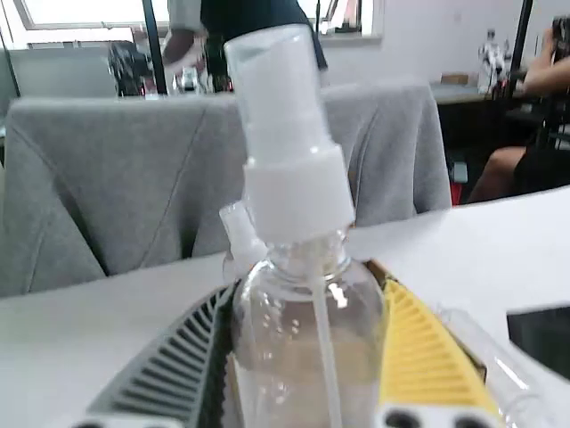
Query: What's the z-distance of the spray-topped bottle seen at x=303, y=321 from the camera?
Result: 99 millimetres
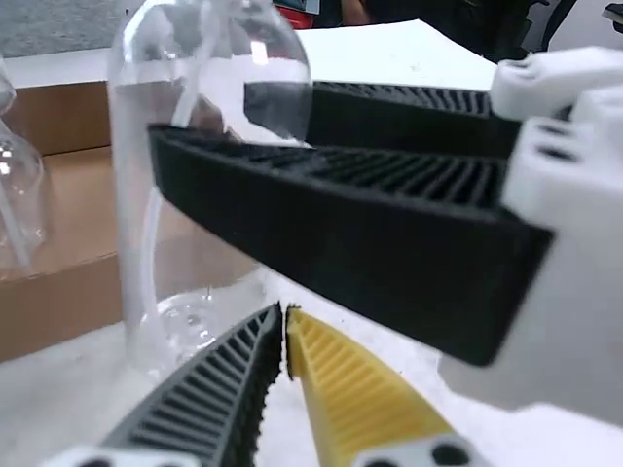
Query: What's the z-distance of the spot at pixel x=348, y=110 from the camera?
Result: 106 millimetres
